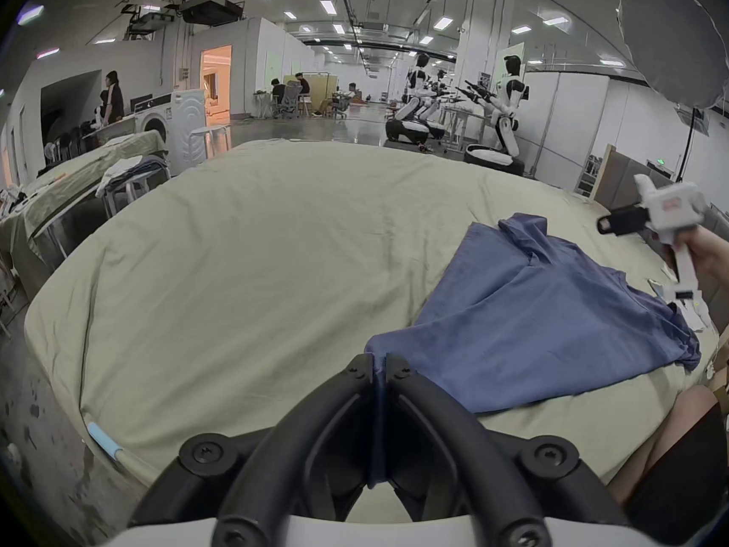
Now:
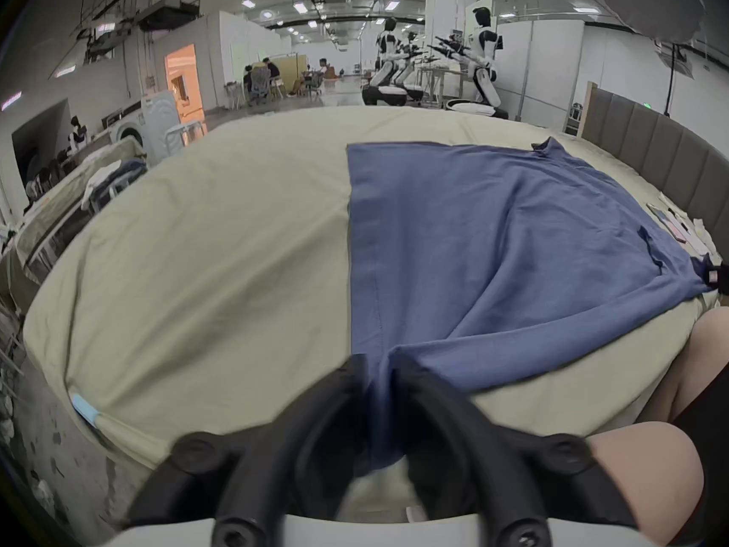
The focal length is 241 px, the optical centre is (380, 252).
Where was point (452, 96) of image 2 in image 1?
[473, 139]
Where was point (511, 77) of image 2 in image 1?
[532, 126]
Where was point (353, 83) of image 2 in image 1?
[378, 110]
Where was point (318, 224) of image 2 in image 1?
[339, 303]
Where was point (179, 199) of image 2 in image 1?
[199, 232]
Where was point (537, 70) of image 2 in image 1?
[558, 122]
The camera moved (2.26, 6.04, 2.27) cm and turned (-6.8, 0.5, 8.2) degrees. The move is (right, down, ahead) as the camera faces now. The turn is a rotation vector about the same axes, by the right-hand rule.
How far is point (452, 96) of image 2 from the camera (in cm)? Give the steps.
Match in image 1: (473, 139)
Lens distortion: too large to triangulate
Depth ≈ 482.4 cm
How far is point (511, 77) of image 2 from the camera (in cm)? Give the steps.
Match in image 1: (532, 126)
Lens distortion: too large to triangulate
Depth ≈ 281.0 cm
